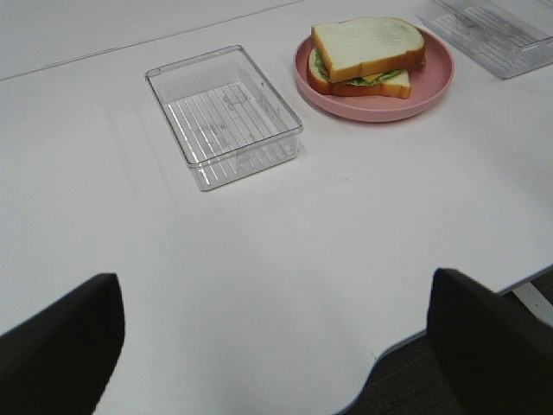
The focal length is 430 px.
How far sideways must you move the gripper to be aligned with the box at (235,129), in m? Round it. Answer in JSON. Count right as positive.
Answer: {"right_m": -0.04}
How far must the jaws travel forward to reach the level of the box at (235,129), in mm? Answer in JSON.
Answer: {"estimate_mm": 429}
